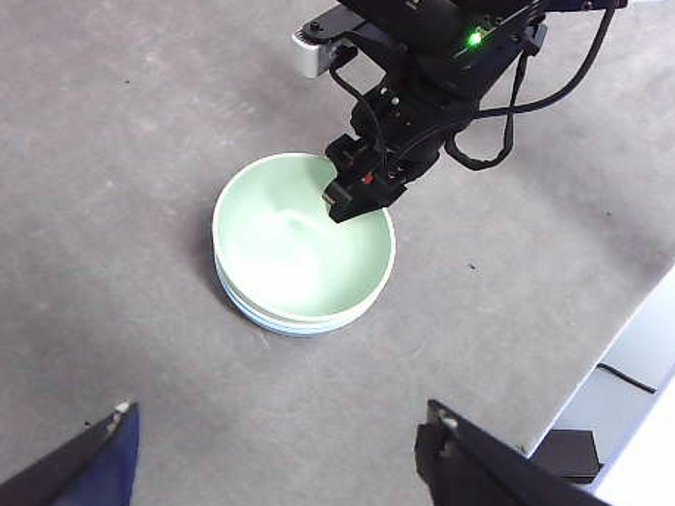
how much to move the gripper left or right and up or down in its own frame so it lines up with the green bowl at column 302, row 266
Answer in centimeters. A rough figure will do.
To line the gripper up with the green bowl at column 302, row 266 in its own frame, it should move 2 centimeters to the right and 10 centimeters down.
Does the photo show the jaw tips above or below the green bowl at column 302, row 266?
In the photo, the jaw tips are below the green bowl at column 302, row 266.
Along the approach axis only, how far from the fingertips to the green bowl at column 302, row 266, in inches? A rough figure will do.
The gripper's remaining advance to be level with the green bowl at column 302, row 266 is 16 inches.
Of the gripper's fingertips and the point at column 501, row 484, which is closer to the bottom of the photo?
The point at column 501, row 484 is closer to the bottom edge than the gripper's fingertips.
